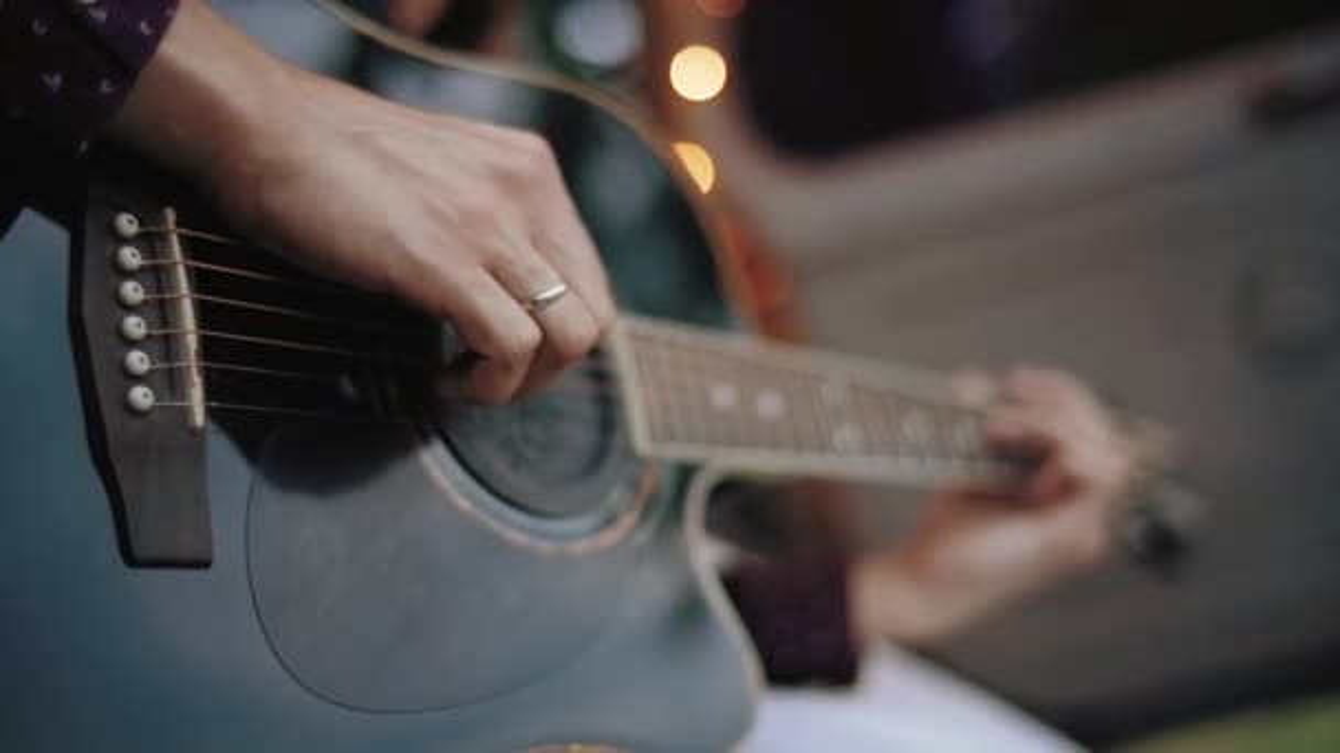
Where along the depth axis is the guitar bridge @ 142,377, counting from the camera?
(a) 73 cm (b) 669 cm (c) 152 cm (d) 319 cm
(a) 73 cm
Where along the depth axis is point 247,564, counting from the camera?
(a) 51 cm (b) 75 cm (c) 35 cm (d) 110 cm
(b) 75 cm
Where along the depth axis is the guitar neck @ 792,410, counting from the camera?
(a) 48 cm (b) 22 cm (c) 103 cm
(c) 103 cm
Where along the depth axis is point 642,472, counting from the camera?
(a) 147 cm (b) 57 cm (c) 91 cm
(c) 91 cm
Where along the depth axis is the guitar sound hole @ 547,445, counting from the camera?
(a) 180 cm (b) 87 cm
(b) 87 cm
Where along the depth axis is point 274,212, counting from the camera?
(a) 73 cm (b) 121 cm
(a) 73 cm
